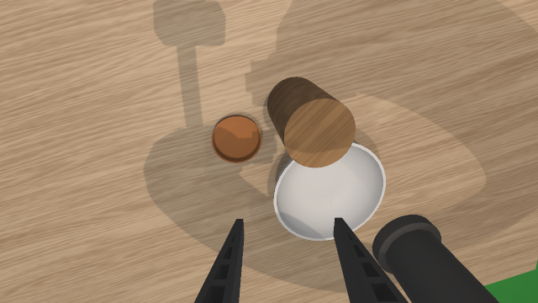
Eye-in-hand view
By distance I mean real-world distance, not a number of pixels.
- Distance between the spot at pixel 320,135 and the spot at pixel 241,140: 10.6 centimetres
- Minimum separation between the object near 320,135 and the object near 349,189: 0.8 centimetres
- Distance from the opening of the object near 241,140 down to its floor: 0.8 centimetres
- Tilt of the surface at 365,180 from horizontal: 44 deg
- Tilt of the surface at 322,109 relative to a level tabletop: 0 deg
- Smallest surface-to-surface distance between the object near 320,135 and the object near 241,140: 1.5 centimetres
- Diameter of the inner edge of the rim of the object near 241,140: 4.8 centimetres
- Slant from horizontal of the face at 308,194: 0 deg
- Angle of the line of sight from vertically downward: 26 deg
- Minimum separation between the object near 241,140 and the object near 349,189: 3.1 centimetres
